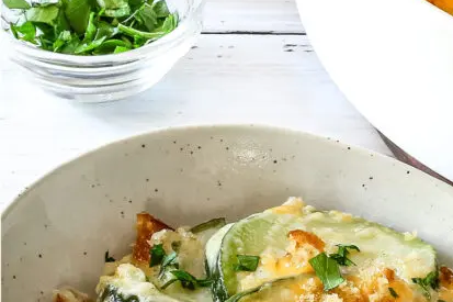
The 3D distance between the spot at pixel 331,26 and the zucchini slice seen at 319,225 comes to 7.8 centimetres.
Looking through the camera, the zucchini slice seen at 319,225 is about 39.3 centimetres away.
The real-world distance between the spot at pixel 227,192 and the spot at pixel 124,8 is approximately 12.2 centimetres.
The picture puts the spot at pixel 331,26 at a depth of 44.4 centimetres.
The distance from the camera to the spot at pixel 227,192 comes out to 41.8 centimetres.
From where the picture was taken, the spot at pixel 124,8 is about 51.2 centimetres away.
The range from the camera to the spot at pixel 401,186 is 40.9 centimetres.
